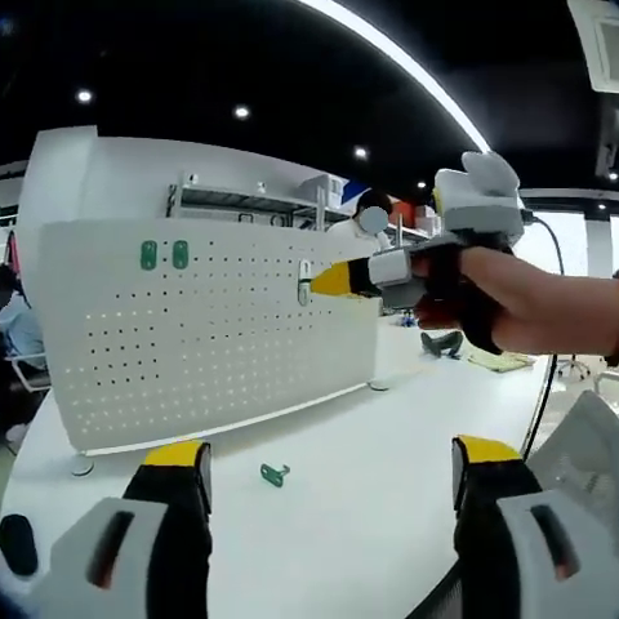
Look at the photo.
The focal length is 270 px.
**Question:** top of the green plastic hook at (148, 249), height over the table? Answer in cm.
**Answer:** 32.8 cm

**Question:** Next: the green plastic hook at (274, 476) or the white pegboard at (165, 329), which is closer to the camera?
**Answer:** the green plastic hook

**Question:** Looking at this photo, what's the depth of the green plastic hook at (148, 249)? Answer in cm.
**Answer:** 33.5 cm

